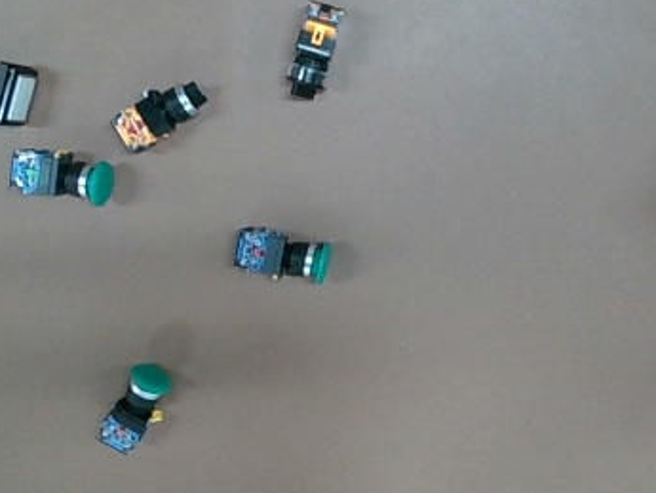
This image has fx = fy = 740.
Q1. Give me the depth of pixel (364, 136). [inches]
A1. The depth is 25.0 in.

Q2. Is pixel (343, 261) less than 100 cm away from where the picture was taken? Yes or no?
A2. yes

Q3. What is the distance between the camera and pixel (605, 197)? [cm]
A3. Around 63.5 cm.

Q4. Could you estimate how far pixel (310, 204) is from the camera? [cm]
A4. Approximately 64.8 cm.

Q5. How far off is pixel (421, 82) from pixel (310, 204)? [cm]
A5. Looks like 14.1 cm.

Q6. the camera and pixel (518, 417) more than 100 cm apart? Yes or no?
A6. no

